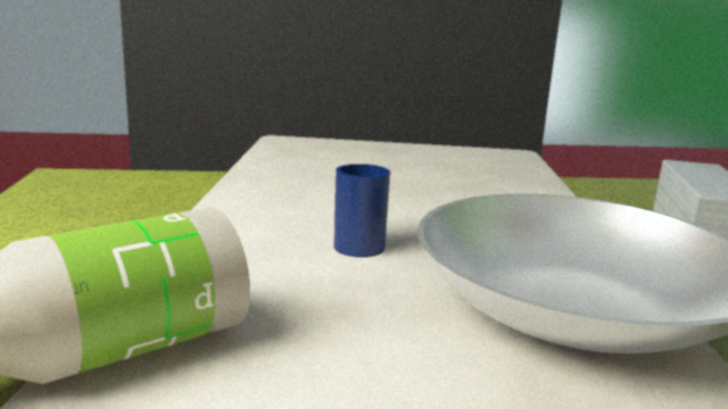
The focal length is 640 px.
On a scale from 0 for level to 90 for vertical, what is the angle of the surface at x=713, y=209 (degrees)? 90 deg
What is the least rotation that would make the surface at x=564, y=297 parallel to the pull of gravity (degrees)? 90 deg
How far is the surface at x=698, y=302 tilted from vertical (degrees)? 55 deg
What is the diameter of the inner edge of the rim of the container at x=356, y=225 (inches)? 1 inch
